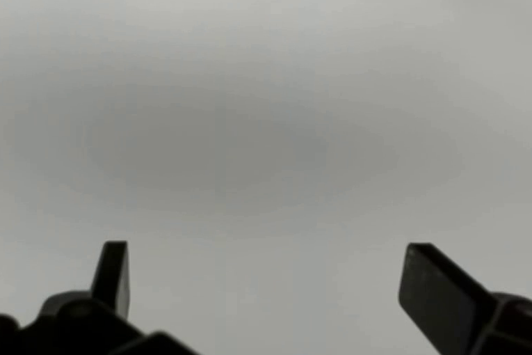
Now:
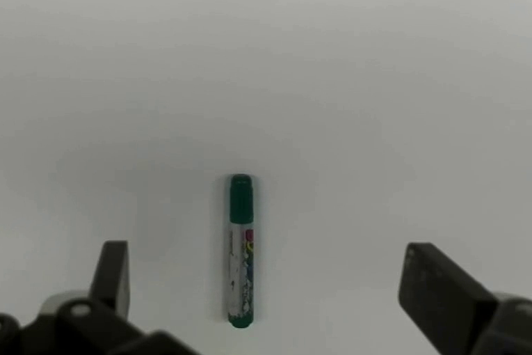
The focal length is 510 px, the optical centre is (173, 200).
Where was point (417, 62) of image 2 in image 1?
[217, 254]
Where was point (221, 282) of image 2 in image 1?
out of view
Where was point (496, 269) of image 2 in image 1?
out of view
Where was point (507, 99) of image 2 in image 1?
[276, 284]
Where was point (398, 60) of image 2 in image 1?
[204, 251]
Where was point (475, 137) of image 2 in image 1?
[255, 304]
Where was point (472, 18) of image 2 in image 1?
[253, 233]
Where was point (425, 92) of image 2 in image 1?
[222, 272]
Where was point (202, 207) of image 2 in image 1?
hidden
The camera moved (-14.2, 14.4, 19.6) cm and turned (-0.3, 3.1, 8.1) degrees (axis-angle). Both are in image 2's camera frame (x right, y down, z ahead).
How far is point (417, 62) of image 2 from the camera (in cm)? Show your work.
Same point in image 1: (217, 254)
Lens distortion: small
Without the rotation = (217, 254) rotated by (0.3, -3.1, -8.1) degrees = (196, 246)
Parallax in x = 196 − 417 = -221 px
Pixels from centre = 196 − 173 = 23 px
Depth = (focal length × move right − pixels from centre × move ahead) / parallax = (510 × (-14.2) − 23 × 19.6) / (-221) = (-7242 − 450.8) / (-221) = -7692.8 / (-221) = 34.8 cm
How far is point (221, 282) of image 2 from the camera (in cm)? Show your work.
Same point in image 1: out of view, so can't triangulate
Depth ≈ 39.7 cm
